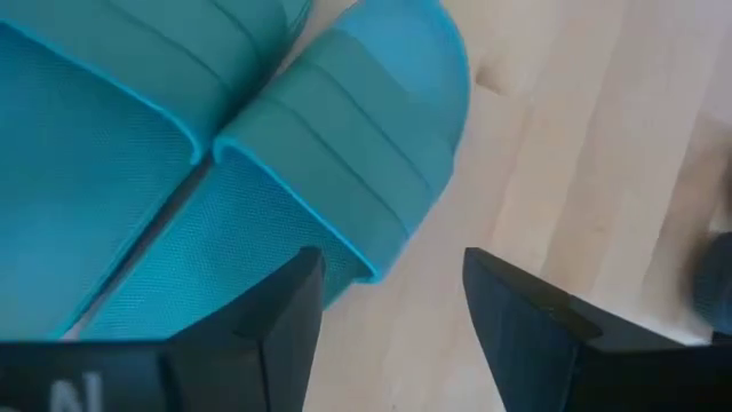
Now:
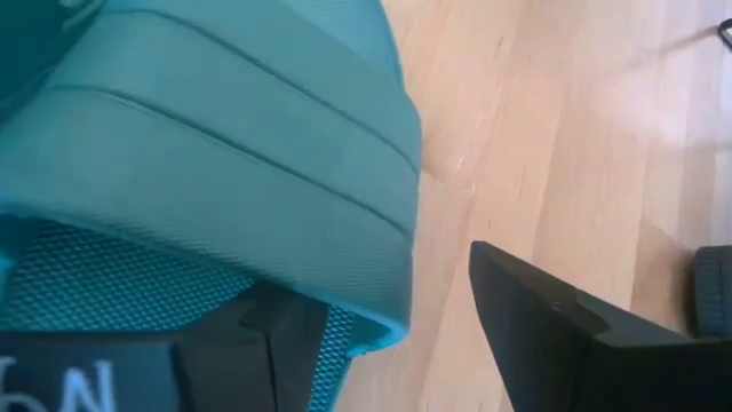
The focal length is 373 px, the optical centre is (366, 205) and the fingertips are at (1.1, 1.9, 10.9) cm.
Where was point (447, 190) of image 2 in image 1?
[509, 102]
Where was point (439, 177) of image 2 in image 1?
[503, 94]
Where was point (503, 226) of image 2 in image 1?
[556, 127]
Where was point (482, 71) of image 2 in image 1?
out of view
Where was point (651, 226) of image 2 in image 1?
[708, 117]
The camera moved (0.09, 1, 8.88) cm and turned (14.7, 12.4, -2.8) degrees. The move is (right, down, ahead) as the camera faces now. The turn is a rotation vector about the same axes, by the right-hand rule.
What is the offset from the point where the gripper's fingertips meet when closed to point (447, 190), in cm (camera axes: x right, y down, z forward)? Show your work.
Same point in image 1: (509, 102)
Lens distortion: small
Corrected for the turn = (509, 102) rotated by (-14.7, -12.4, 2.8) degrees = (421, 208)
Shift in x = 421 - 447 = -26 px
Pixels from centre = 421 - 366 = 55 px
Depth = (focal length × move right - pixels from centre × move ahead) / shift = (373 × 0.09 - 55 × 8.88) / (-26) = (33.57 - 488.4) / (-26) = -454.83 / (-26) = 17.5 cm
Right of the camera = (x - centre x) × depth / focal length = (447 - 366) × 17.5 / 373 = 3.8 cm
Down from the camera = (y - centre y) × depth / focal length = (190 - 205) × 17.5 / 373 = -0.7 cm
Offset = (right, down, depth) - fingertips = (3.8, -0.7, 17.5) - (1.1, 1.9, 10.9) = (2.7, -2.6, 6.6) cm
If I closed now, would that point be between the fingertips? no
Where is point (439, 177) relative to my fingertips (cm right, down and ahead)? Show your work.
Same point in image 1: (503, 94)
Lens distortion: small
Corrected for the turn = (503, 94) rotated by (-14.7, -12.4, 2.8) degrees = (416, 200)
Shift in x = 416 - 439 = -23 px
Pixels from centre = 416 - 366 = 50 px
Depth = (focal length × move right - pixels from centre × move ahead) / shift = (373 × 0.09 - 50 × 8.88) / (-23) = (33.57 - 444) / (-23) = -410.43 / (-23) = 17.8 cm
Right of the camera = (x - centre x) × depth / focal length = (439 - 366) × 17.8 / 373 = 3.5 cm
Down from the camera = (y - centre y) × depth / focal length = (177 - 205) × 17.8 / 373 = -1.3 cm
Offset = (right, down, depth) - fingertips = (3.5, -1.3, 17.8) - (1.1, 1.9, 10.9) = (2.4, -3.2, 6.9) cm
If I closed now, would that point be between the fingertips? no
